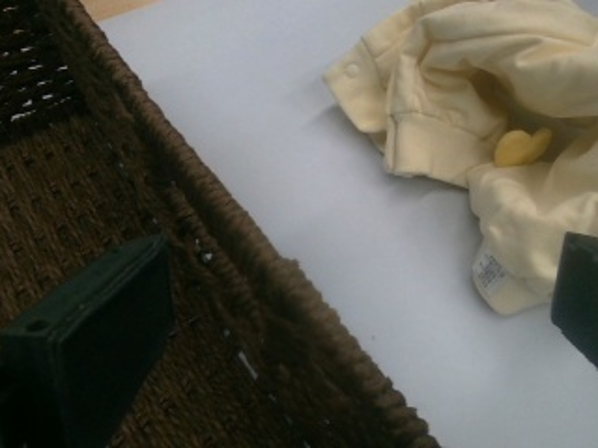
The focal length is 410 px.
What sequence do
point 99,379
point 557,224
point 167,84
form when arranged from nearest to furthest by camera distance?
point 99,379, point 557,224, point 167,84

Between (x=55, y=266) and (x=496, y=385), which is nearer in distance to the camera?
(x=496, y=385)

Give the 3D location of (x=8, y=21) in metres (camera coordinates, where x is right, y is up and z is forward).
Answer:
(-0.160, 0.112, 0.231)

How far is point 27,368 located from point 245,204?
0.203m

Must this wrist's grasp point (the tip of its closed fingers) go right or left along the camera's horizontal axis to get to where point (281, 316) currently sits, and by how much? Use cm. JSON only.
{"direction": "left", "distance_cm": 2.1}

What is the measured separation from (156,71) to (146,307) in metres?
0.288

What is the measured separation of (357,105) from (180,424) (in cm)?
21.8

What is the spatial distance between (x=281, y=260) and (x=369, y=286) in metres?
0.127

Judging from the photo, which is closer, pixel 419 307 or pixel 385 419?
pixel 385 419

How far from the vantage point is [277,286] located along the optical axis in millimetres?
114

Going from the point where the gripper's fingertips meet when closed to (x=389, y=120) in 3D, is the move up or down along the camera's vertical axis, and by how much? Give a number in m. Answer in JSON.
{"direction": "up", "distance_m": 0.074}

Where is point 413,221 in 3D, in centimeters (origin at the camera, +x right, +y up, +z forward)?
(7.4, 0.2, 25.7)

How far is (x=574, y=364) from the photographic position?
0.693 ft

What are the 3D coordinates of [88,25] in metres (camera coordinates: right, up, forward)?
(-0.084, 0.080, 0.166)

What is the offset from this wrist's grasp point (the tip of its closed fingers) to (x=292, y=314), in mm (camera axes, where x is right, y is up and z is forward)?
(-17, -18, 2)

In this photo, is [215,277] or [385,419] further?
[215,277]

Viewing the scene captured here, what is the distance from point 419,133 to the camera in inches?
9.93

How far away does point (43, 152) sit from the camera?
10.59 inches

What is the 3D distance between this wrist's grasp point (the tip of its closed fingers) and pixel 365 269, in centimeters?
12.9

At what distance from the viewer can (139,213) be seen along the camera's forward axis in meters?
0.248

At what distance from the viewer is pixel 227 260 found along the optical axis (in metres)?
0.146

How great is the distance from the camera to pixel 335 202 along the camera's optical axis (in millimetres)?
263

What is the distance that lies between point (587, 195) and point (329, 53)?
0.767ft

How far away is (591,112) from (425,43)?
9.9 centimetres

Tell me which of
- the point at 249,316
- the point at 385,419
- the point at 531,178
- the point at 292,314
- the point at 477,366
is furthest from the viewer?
the point at 531,178

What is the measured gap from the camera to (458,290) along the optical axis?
0.233 meters

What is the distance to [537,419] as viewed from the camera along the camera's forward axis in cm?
19.7
